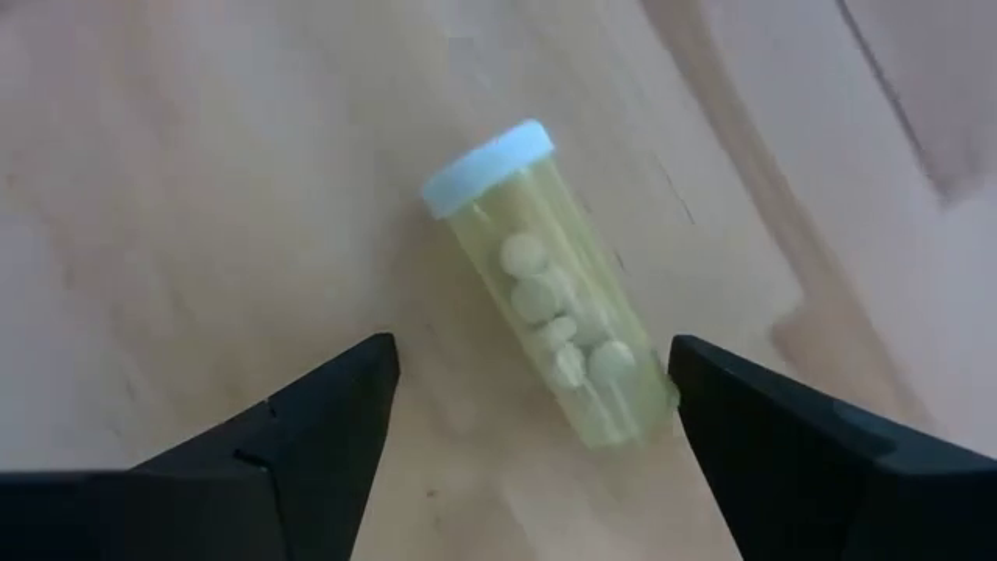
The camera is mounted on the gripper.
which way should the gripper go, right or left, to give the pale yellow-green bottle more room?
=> Right.
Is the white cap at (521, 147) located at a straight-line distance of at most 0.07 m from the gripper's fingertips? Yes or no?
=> Yes.
